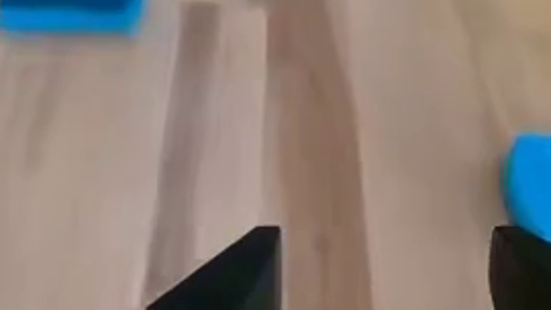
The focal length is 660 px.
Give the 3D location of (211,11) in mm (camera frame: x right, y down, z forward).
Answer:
(-33, -77, 356)

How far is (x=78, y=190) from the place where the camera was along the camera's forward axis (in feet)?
0.925

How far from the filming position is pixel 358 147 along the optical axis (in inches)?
11.98

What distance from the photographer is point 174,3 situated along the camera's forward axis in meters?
0.358

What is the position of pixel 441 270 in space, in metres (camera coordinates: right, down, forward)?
(0.069, 0.047, 0.268)

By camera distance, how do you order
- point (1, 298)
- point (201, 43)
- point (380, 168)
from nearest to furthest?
point (1, 298) < point (380, 168) < point (201, 43)

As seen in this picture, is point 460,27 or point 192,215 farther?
point 460,27

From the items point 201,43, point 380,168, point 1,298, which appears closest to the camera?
point 1,298

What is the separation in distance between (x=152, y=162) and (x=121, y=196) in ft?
0.070

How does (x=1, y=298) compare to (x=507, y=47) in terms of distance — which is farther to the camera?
(x=507, y=47)

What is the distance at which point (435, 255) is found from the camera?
271mm

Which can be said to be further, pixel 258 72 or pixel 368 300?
pixel 258 72

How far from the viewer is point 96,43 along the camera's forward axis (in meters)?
0.335

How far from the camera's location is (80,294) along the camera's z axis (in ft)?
0.834

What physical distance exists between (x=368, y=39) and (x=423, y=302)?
0.497ft

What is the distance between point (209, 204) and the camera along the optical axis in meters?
0.281

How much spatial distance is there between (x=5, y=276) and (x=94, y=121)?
0.080 meters

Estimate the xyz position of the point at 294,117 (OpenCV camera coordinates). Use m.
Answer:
(0.010, -0.018, 0.313)

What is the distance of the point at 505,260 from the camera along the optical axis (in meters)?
0.095

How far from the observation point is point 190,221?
0.905 feet

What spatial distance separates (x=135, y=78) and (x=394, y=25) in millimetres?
141

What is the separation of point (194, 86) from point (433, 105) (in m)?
0.117

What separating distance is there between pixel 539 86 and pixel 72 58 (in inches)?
9.32
